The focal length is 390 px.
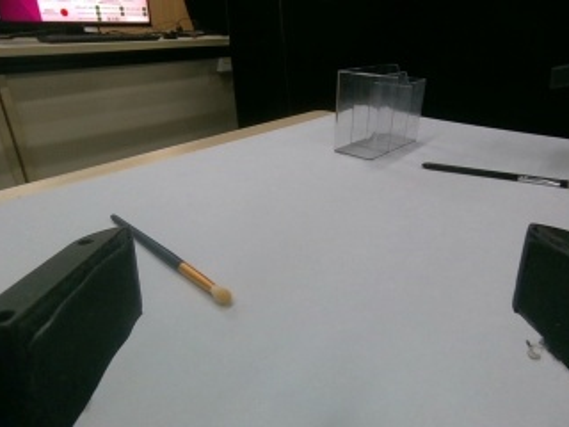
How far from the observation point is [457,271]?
10.53 inches

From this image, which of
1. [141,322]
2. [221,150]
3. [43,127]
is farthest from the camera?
[43,127]

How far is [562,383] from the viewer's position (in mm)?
185

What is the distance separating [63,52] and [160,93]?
572 millimetres

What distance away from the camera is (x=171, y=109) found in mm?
1698

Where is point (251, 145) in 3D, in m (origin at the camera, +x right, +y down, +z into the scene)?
(-0.045, -0.094, 0.529)

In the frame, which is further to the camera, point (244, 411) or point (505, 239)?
point (505, 239)

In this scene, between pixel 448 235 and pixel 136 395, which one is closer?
pixel 136 395

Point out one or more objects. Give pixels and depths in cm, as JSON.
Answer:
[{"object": "orange brush", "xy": [171, 262], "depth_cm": 26.8}, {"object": "organiser", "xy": [377, 111], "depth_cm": 45.0}]

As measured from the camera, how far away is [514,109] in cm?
88.5

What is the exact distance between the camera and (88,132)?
1476 mm

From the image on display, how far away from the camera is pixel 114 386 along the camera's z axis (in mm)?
183

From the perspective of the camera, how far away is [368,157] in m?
0.475

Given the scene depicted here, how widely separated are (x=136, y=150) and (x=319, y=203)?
1456mm

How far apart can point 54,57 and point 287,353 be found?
47.17 inches

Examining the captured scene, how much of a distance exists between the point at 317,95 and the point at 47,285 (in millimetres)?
1437

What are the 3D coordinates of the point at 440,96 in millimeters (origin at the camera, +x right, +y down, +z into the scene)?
(417, -313, 1027)

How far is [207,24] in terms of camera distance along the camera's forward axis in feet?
6.315
